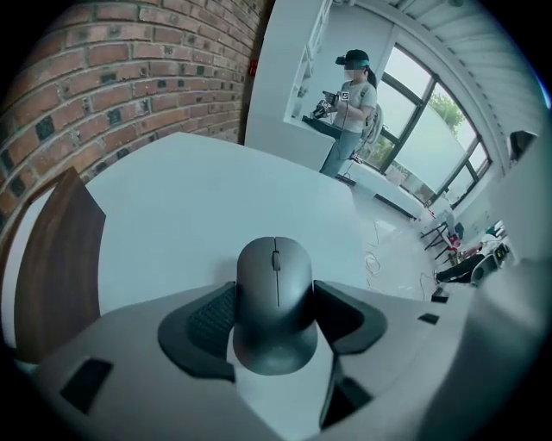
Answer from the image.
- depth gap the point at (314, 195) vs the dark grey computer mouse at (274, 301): 189 millimeters
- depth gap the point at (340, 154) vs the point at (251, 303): 1043 millimeters
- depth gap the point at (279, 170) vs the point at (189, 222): 136 millimeters
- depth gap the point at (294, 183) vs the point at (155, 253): 153 millimeters
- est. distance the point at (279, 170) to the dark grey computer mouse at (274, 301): 274 millimeters
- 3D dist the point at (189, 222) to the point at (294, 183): 210 millimeters
